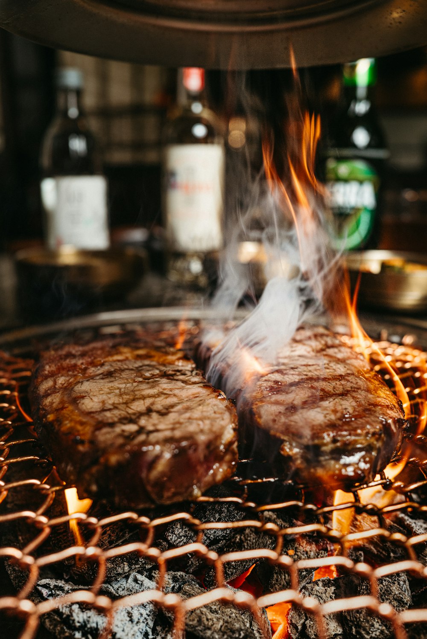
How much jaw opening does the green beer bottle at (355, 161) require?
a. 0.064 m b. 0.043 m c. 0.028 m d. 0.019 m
a
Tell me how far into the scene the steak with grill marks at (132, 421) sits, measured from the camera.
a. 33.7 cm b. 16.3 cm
a
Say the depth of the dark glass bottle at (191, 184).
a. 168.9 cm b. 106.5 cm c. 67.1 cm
c
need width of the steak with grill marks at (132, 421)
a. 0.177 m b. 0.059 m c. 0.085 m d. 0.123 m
c
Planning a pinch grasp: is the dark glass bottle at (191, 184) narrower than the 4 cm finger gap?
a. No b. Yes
a
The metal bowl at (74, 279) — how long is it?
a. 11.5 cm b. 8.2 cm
a
